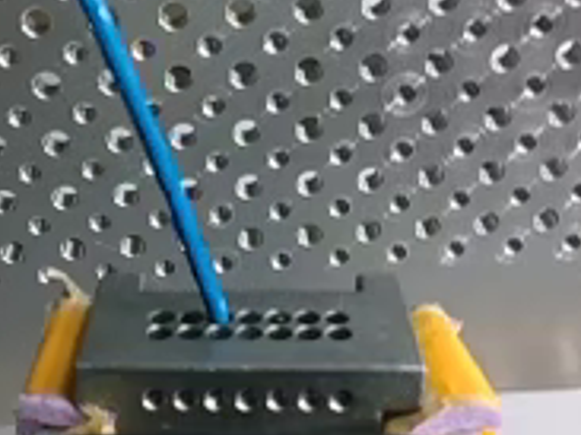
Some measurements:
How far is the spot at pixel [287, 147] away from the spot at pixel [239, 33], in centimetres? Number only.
4.1
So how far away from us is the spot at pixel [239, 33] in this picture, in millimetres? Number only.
281
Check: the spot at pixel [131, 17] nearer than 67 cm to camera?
yep
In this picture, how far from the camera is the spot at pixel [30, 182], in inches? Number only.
11.9
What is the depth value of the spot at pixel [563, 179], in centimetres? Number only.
31.7
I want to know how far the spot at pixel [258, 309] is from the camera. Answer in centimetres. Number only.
11.9
